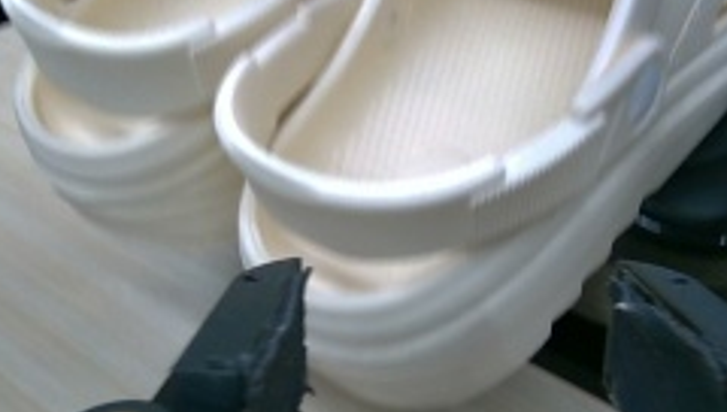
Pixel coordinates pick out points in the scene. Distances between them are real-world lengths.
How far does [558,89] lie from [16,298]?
270 mm

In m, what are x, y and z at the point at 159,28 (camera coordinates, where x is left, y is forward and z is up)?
(0.068, 0.231, 0.059)

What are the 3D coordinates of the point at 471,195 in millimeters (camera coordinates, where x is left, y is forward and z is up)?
(-21, 124, 2)

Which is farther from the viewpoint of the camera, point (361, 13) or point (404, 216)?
point (361, 13)

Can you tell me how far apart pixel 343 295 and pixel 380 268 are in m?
0.010

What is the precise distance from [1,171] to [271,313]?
0.376m

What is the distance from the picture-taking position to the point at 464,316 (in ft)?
0.481

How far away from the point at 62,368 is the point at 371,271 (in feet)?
0.667

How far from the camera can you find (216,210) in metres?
0.200

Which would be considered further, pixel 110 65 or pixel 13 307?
pixel 13 307

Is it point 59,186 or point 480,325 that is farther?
point 59,186

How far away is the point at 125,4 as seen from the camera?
0.227 m

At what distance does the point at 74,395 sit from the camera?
0.279 metres

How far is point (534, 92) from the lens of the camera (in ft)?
0.650

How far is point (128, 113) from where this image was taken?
17.6 cm

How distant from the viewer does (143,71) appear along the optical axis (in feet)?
0.546

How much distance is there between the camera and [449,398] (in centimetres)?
16.7

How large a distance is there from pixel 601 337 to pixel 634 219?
0.107 metres

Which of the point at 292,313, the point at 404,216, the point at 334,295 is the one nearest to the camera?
the point at 292,313

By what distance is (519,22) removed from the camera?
219 millimetres

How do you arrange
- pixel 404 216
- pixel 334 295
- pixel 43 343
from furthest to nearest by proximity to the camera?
pixel 43 343, pixel 334 295, pixel 404 216

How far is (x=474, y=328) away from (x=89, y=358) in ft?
0.690

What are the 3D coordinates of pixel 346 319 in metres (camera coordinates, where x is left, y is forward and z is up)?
(0.004, 0.148, -0.026)
